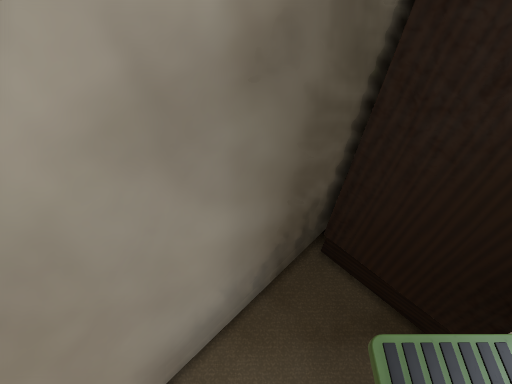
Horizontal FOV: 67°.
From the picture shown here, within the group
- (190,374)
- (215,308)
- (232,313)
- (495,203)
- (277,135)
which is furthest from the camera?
(232,313)

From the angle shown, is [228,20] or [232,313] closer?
[228,20]

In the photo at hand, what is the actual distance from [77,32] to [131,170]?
0.201 metres

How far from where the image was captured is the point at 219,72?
0.535 metres

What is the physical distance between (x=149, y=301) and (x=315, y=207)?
2.295ft

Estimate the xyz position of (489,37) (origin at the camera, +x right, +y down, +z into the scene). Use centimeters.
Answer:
(45.0, -29.8, 74.6)

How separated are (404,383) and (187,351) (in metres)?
0.658

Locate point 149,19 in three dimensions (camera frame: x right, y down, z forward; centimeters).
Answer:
(-11.1, -18.0, 40.3)

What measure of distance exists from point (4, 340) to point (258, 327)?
93.4 cm

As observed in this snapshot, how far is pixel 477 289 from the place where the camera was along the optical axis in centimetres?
109.7

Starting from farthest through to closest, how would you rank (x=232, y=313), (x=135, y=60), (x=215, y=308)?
1. (x=232, y=313)
2. (x=215, y=308)
3. (x=135, y=60)

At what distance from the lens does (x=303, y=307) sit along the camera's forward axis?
1.408 metres

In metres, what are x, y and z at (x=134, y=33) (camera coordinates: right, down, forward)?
(-0.125, -0.164, 0.399)

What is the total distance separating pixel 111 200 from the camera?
1.713ft

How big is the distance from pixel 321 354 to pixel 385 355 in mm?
543

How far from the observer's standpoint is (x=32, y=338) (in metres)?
0.568

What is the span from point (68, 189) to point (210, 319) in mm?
815

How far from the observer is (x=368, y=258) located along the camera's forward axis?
1.363 metres

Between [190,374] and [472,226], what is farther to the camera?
[190,374]

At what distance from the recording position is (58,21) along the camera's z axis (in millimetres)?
336

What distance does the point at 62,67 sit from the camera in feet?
1.190

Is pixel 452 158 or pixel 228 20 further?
pixel 452 158

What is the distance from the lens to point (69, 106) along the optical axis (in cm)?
39.2
